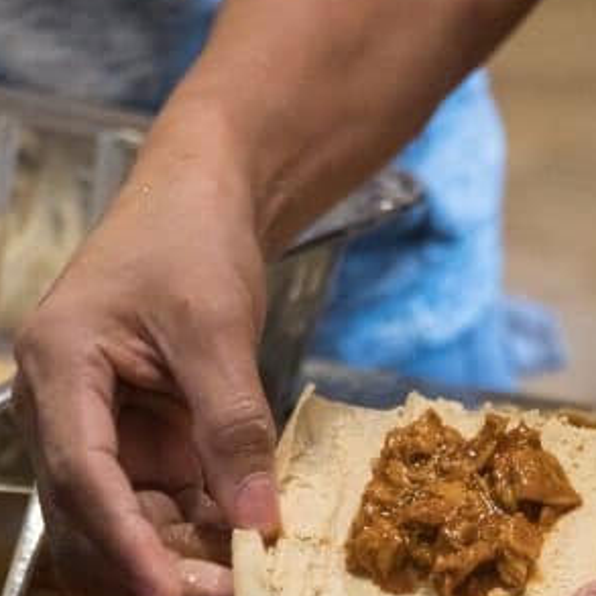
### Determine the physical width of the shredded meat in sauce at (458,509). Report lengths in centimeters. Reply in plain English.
That'd be about 7.1 centimeters.

